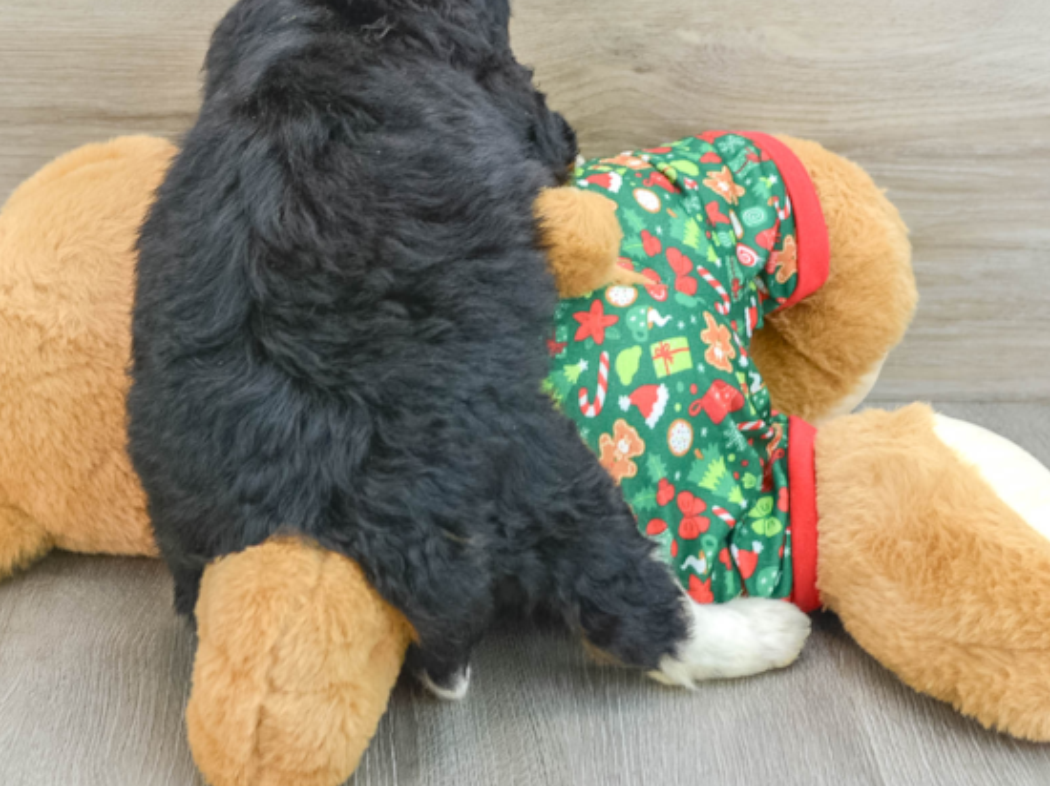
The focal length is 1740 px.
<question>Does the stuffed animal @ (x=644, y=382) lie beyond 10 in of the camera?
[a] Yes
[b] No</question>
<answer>a</answer>
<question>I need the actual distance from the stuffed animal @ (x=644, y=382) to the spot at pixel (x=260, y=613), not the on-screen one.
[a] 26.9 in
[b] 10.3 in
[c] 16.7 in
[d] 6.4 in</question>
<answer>d</answer>
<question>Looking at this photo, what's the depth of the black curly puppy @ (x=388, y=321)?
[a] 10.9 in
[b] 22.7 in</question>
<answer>b</answer>
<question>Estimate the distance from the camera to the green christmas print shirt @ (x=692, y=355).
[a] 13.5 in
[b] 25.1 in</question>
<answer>b</answer>
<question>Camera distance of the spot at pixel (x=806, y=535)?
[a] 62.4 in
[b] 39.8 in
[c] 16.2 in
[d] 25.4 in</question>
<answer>d</answer>
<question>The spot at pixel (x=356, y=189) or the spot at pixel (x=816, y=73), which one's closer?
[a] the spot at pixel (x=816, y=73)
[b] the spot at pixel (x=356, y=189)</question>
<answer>b</answer>
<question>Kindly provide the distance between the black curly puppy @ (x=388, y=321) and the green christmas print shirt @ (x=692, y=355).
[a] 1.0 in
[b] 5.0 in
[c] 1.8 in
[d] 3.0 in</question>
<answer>b</answer>
